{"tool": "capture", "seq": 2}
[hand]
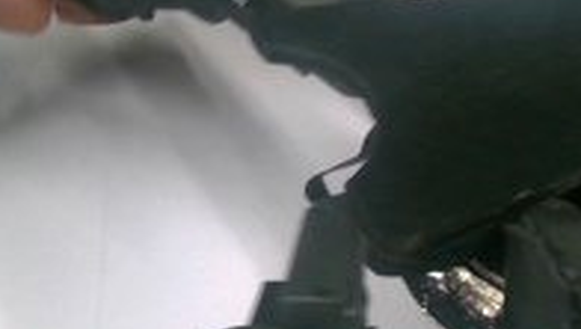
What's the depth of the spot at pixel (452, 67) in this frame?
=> About 4.8 inches.
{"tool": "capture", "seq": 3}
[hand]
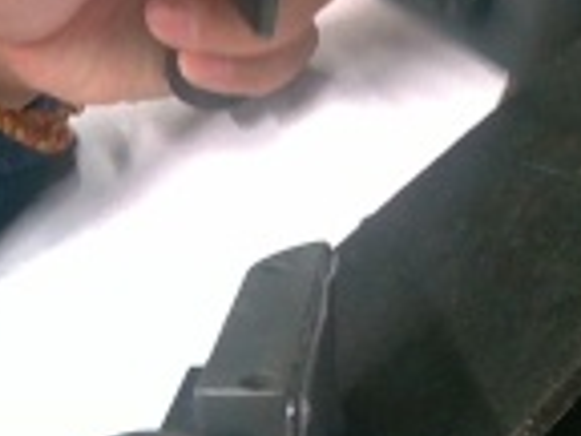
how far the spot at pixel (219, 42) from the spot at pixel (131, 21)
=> About 1.3 inches.
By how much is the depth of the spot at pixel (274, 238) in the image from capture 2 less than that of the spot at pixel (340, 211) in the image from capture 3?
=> 1.4 inches.
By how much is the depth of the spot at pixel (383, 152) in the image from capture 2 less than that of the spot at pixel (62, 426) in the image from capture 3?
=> 4.6 inches.
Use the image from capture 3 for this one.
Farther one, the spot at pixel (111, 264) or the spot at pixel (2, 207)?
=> The spot at pixel (2, 207).
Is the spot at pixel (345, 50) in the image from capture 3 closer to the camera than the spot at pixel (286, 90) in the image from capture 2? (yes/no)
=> No.
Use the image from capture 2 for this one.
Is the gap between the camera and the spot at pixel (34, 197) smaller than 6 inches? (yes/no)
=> No.
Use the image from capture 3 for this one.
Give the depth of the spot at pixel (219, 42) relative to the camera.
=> About 8.4 inches.
